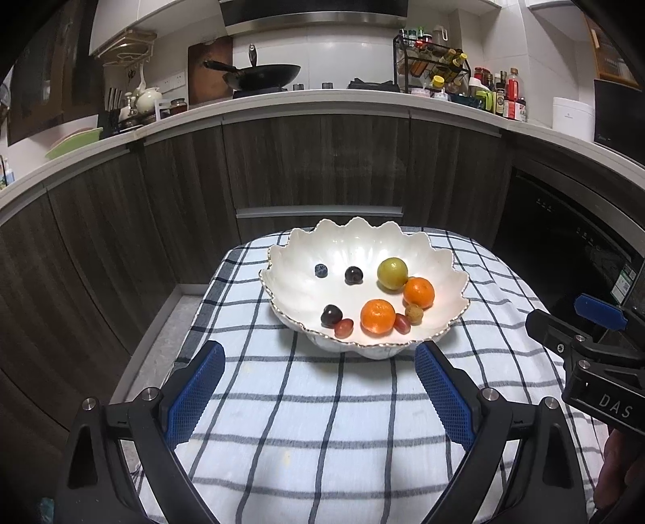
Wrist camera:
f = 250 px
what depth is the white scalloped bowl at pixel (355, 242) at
Roughly 44.4 cm.
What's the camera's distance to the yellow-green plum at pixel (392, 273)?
Roughly 35.4 cm.
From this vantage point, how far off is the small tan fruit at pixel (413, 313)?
Roughly 30.6 cm.
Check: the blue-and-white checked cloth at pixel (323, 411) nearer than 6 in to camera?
No.
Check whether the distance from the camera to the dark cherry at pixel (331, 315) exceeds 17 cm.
Yes.
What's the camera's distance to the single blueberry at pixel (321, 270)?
Roughly 40.2 cm.
